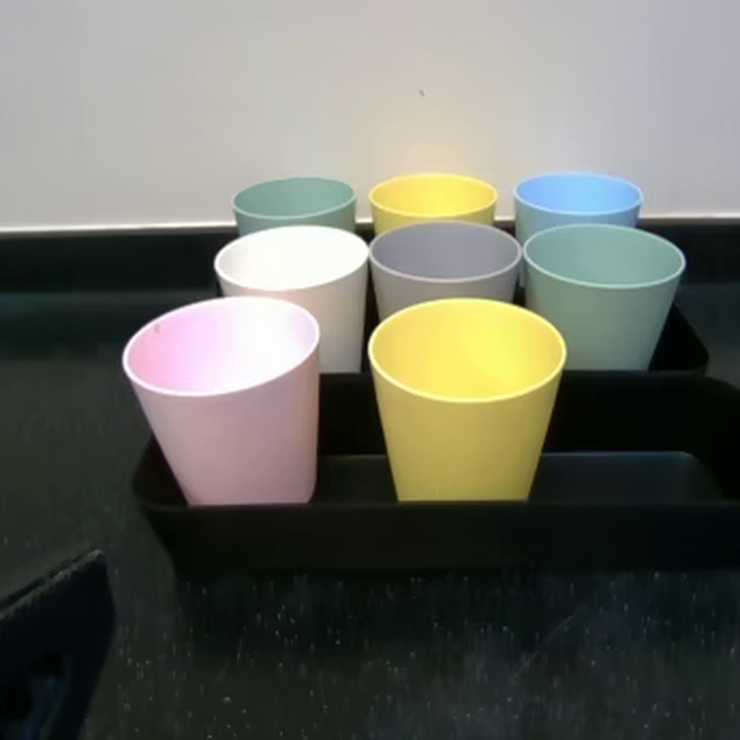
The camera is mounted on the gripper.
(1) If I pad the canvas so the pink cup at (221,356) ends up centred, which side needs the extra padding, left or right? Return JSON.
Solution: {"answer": "left"}
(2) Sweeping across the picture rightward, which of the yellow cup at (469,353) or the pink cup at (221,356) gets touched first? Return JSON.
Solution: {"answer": "the pink cup"}
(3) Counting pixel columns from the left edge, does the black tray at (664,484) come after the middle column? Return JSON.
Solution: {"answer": "yes"}
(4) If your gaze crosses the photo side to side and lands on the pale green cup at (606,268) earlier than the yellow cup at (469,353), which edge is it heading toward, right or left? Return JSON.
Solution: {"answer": "left"}
